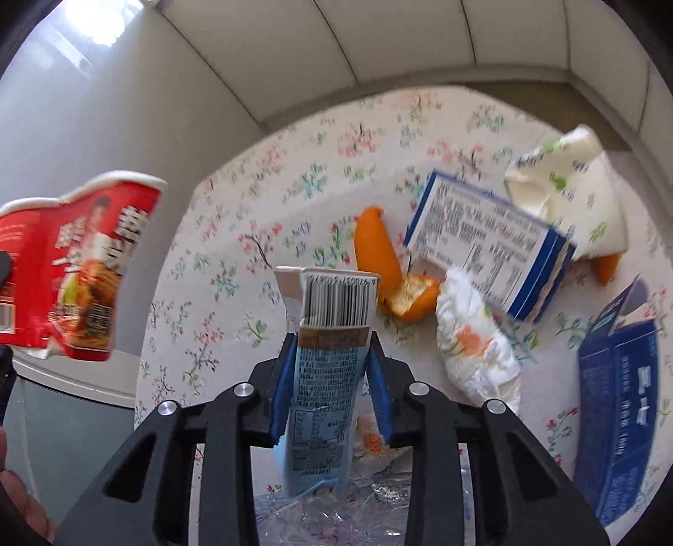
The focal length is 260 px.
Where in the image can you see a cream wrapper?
(564, 189)

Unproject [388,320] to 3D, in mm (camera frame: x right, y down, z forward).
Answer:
(38, 28, 168)

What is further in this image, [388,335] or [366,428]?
[388,335]

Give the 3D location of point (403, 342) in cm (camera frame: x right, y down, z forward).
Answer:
(4.6, 4.1, 15.8)

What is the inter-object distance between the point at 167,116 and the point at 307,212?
0.578 metres

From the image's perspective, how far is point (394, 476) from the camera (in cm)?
12.0

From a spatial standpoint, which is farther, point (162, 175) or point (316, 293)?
point (162, 175)

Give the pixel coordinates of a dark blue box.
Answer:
(613, 419)

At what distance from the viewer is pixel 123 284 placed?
1.250 ft

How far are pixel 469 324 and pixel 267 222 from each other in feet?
0.655

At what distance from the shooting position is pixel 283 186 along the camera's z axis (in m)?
0.259

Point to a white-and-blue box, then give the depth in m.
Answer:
(487, 252), 0.131 m

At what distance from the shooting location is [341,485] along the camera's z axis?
105 mm

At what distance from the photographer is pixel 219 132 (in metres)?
0.644

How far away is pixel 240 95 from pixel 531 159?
920mm

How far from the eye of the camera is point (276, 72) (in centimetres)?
62.4

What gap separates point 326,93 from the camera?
0.710 metres

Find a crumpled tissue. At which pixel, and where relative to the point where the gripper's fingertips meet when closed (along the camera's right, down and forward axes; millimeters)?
(475, 348), offset (72, -1, -16)

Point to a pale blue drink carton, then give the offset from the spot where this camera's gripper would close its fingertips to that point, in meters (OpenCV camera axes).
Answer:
[328, 378], offset (-0.002, 0.003, -0.031)

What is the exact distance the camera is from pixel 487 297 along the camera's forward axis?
5.20 inches

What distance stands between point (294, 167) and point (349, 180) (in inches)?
3.10

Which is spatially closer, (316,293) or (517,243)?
(316,293)
